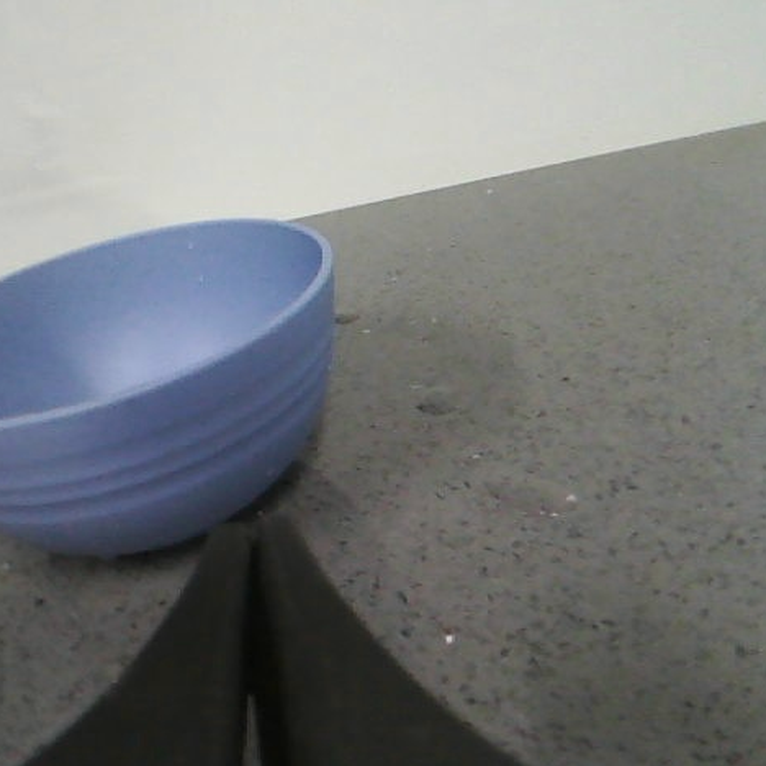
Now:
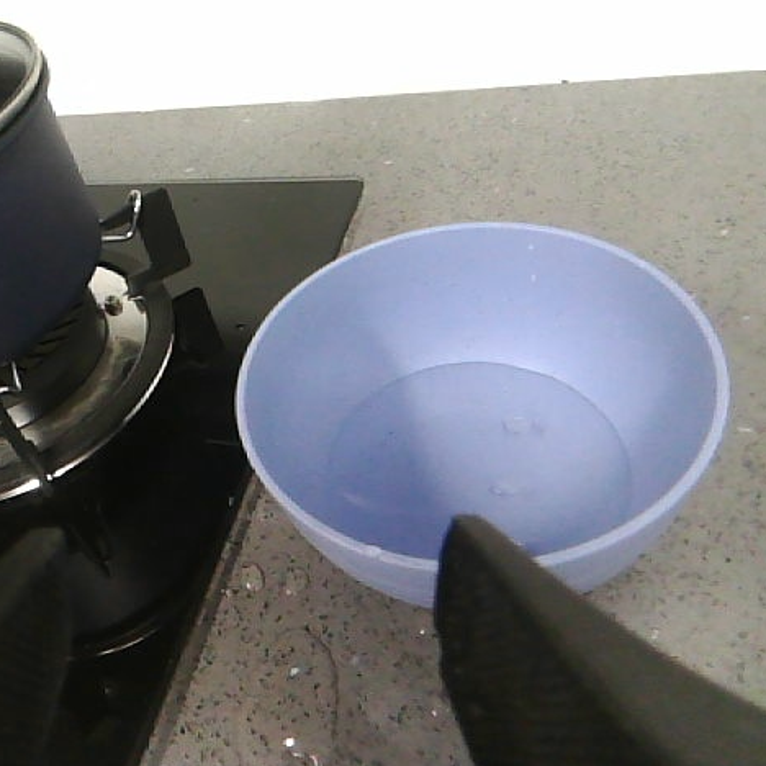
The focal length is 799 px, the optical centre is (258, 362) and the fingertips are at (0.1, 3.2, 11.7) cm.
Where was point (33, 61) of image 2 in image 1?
out of view
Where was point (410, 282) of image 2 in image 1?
[83, 298]
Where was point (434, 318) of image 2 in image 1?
[115, 335]
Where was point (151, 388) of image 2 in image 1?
out of view
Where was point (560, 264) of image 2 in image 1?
[220, 255]
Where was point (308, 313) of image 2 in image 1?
out of view
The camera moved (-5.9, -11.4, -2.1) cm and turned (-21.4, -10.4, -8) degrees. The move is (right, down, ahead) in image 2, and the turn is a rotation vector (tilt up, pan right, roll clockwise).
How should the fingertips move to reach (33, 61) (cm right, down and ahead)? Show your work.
Match in image 1: out of view, so can't triangulate
Depth ≈ 31.0 cm
Right of the camera ≈ -8.6 cm
Down from the camera ≈ -11.6 cm
From the fingertips = (right, down, depth) - fingertips = (-8.6, -11.6, 31.0) - (0.1, 3.2, 11.7) = (-8.7, -14.8, 19.3) cm
Would closing now pinch that exact spot? no
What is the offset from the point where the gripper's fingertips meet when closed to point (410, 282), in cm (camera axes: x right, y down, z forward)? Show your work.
Match in image 1: (83, 298)
Lens distortion: small
Corrected for the turn = (83, 298) rotated by (21.4, 10.4, 8) degrees = (255, -38)
Disparity in y = -38 - 282 = -320 px
Pixels from centre = -38 - 362 = -400 px
Depth = (focal length * move down - pixels from centre * move ahead) / disparity = (799 * (-11.4) - (-400) * (-2.1)) / (-320) = (-9108.6 - 840) / (-320) = -9948.6 / (-320) = 31.1 cm
Right of the camera = (x - centre x) * depth / focal length = (410 - 258) * 31.1 / 799 = 5.9 cm
Down from the camera = (y - centre y) * depth / focal length = (282 - 362) * 31.1 / 799 = -3.1 cm
From the fingertips = (right, down, depth) - fingertips = (5.9, -3.1, 31.1) - (0.1, 3.2, 11.7) = (5.8, -6.3, 19.4) cm
Would closing now pinch that exact spot? no
